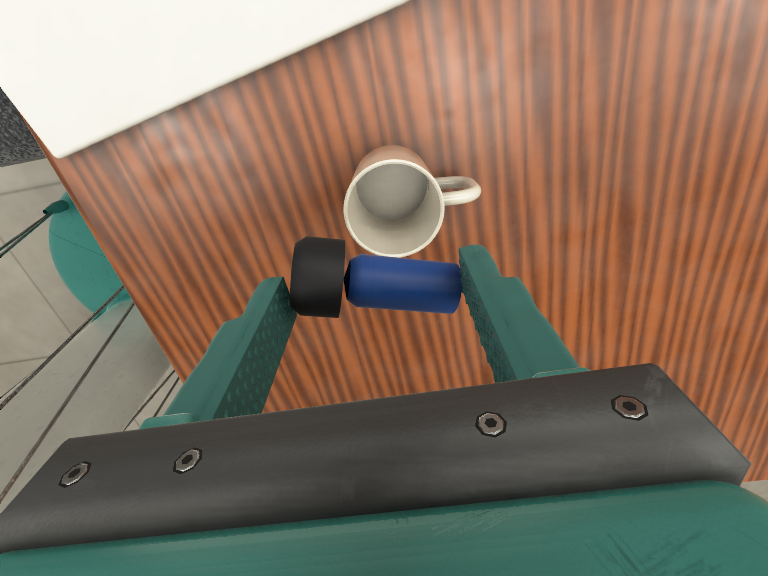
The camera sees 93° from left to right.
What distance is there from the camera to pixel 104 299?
1.061 m

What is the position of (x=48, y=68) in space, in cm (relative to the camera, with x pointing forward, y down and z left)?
(30.7, -18.4, 28.1)

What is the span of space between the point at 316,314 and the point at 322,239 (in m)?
0.029

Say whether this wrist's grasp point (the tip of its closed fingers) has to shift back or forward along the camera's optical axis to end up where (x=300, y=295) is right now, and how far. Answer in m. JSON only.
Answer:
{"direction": "back", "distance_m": 0.019}

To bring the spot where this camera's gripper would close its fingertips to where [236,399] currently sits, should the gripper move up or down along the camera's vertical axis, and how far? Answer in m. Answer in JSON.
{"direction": "down", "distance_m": 0.033}

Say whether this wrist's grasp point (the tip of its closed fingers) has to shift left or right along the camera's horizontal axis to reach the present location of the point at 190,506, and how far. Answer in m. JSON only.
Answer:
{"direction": "left", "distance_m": 0.024}

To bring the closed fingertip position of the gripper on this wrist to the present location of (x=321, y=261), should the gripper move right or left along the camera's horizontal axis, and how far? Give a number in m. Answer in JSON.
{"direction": "left", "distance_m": 0.019}

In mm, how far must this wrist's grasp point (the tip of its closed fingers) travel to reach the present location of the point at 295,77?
259

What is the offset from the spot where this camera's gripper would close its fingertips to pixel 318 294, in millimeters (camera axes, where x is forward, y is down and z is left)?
(-18, 5, 20)

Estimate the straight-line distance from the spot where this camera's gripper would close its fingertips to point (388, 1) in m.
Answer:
0.258

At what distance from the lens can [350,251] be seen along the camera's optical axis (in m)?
0.403

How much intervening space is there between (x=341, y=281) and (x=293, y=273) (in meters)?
0.018

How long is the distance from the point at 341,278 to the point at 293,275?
0.017 metres

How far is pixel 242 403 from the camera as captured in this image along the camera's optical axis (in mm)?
102

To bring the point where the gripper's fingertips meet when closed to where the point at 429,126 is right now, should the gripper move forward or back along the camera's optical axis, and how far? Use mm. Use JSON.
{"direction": "forward", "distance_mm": 188}

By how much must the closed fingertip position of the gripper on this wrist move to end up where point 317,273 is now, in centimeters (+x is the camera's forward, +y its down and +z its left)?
(-2.0, -0.3, 2.0)

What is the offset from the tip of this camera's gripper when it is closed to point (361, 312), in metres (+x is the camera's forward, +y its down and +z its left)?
(0.290, 0.032, 0.023)

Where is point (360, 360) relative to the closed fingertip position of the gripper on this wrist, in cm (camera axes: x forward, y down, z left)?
(32.7, 9.7, 2.6)

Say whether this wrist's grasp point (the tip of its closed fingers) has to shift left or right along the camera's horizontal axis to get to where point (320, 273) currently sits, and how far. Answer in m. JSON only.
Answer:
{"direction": "left", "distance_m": 0.019}

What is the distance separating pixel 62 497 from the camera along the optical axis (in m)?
0.060
